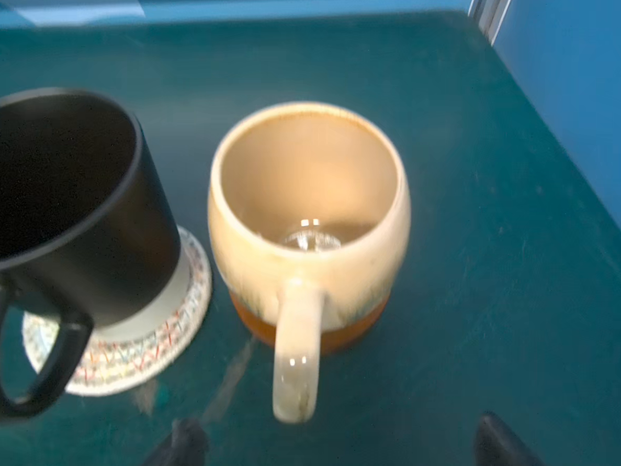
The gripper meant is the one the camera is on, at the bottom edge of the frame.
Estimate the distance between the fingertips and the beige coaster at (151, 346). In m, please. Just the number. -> 0.150
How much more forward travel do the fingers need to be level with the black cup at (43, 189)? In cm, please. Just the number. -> 11.3
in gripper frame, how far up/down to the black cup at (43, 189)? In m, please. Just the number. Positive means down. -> -0.025
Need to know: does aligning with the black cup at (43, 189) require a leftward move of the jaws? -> Yes
